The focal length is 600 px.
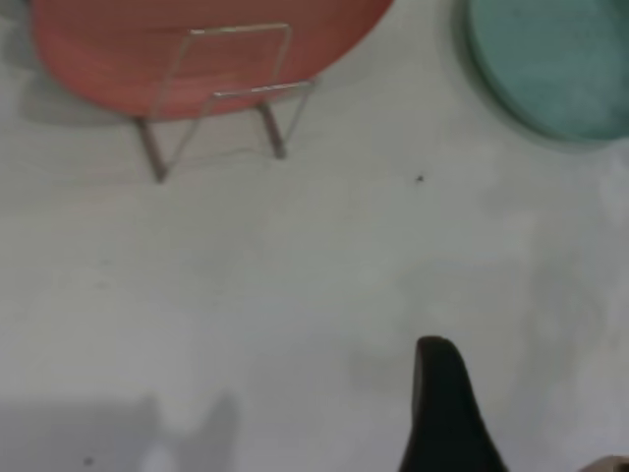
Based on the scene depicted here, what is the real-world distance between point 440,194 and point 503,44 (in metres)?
0.15

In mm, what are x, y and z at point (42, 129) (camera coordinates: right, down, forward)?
(-169, -69, 370)

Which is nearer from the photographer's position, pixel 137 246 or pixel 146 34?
pixel 146 34

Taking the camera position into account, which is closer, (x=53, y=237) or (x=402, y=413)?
(x=53, y=237)

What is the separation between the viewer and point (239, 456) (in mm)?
361

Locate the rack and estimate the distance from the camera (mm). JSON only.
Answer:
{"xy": [149, 149], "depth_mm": 389}

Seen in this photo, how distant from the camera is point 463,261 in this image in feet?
1.48

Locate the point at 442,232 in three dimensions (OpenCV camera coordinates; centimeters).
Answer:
(9.1, -0.8, 45.2)

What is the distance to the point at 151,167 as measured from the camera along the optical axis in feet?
1.27

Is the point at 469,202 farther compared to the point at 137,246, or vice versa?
the point at 469,202

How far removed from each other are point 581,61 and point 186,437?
1.469 ft

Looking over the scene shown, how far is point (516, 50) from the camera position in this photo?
1.685 ft

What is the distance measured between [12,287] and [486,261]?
32.1cm

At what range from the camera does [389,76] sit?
1.549 ft

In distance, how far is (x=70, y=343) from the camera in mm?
345

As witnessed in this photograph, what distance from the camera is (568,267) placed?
482 millimetres

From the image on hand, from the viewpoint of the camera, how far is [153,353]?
0.36m

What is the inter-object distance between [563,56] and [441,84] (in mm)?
126
